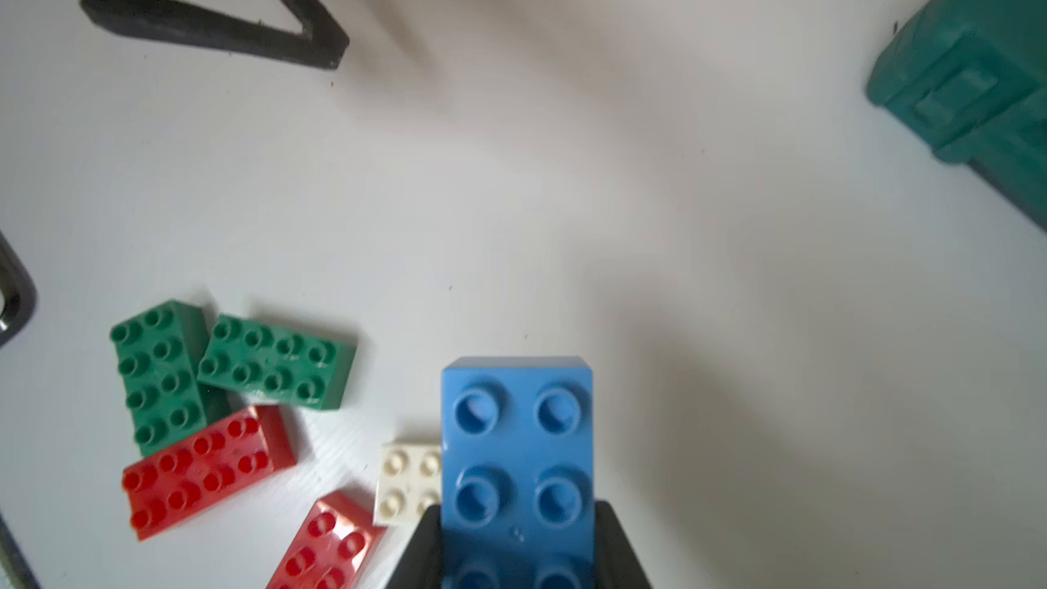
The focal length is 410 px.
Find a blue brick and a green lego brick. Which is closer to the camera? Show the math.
Blue brick: pixel (516, 403), depth ≈ 8.3 cm
Green lego brick: pixel (163, 338), depth ≈ 20.1 cm
Compare the depths: 8.3 < 20.1
Closer: blue brick
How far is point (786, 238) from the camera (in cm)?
22.5
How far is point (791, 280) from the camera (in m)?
0.220
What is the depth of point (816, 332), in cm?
21.4
